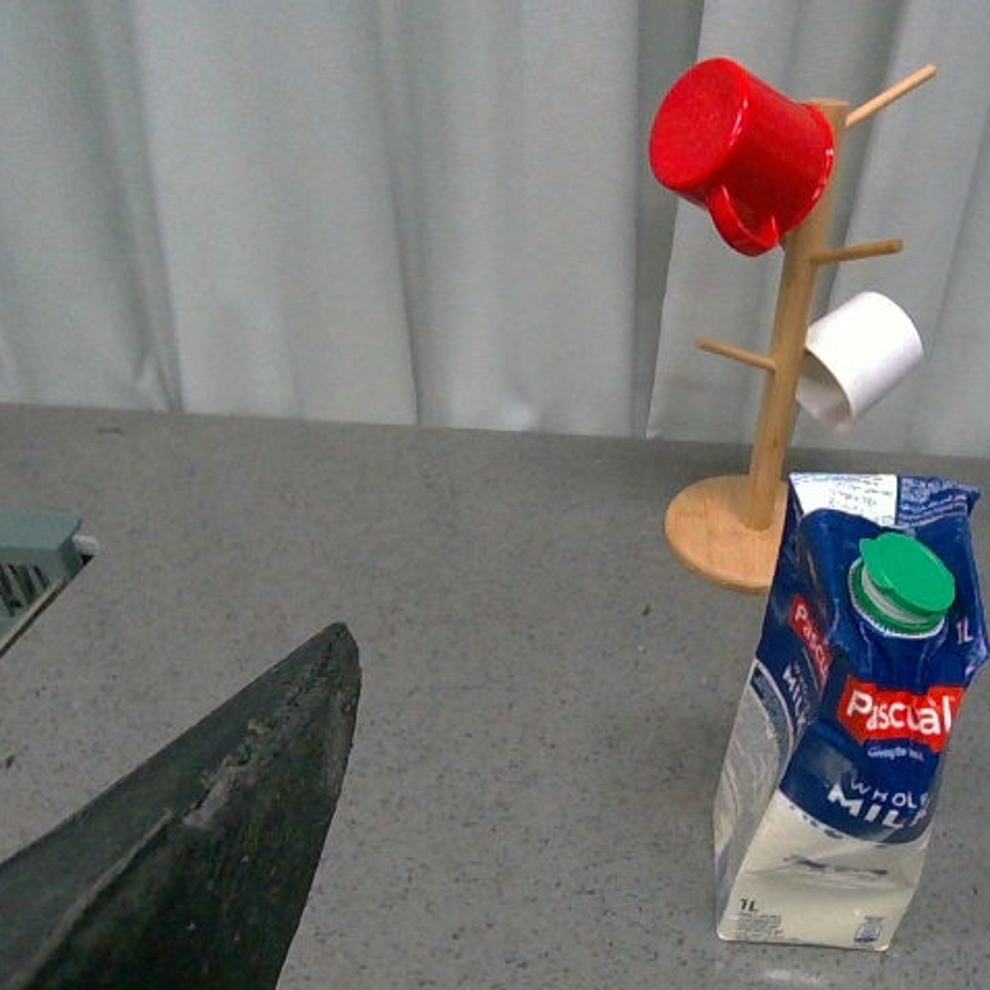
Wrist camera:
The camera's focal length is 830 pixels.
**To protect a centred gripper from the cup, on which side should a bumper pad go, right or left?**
Right

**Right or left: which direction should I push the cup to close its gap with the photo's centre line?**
Left

